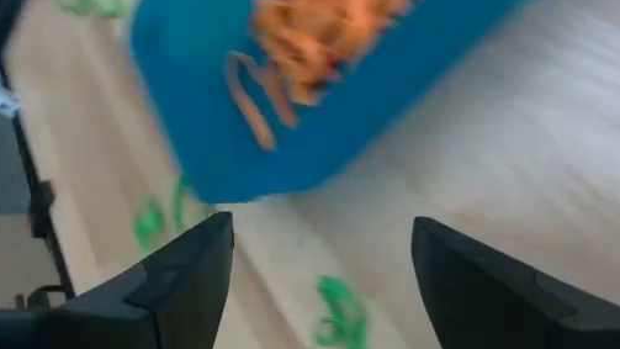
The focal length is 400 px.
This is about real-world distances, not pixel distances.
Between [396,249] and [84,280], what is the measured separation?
11.22 inches

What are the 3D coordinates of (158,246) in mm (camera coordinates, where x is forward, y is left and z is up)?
(280, 108, -51)

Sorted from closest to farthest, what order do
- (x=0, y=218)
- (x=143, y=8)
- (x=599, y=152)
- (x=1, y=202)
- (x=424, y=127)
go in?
(x=599, y=152), (x=424, y=127), (x=143, y=8), (x=0, y=218), (x=1, y=202)

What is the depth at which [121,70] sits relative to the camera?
33.1 centimetres

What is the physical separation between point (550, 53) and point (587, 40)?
0.012m

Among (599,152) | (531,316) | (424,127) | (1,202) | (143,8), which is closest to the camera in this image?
(531,316)

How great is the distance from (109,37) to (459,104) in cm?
31.7

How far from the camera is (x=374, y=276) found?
0.186 meters

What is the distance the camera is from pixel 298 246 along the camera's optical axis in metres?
0.211

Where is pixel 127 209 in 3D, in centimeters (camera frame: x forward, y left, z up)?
(30.6, 14.3, -2.7)

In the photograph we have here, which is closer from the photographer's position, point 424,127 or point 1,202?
point 424,127

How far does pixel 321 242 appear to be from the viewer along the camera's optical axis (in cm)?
20.3

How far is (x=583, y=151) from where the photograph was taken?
144 mm

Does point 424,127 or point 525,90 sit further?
point 424,127

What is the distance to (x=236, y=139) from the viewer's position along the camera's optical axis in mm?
216

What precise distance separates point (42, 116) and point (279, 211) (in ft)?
1.147

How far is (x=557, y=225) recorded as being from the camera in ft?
0.483

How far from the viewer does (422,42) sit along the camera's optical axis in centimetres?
14.0

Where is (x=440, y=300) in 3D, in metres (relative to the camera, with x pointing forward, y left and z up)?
(0.091, -0.029, -0.028)

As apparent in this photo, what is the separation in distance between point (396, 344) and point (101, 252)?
25.6 cm

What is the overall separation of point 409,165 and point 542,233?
5.7 centimetres

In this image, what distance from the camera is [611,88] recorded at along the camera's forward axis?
5.56 inches

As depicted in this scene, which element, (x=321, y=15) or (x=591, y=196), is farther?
(x=321, y=15)
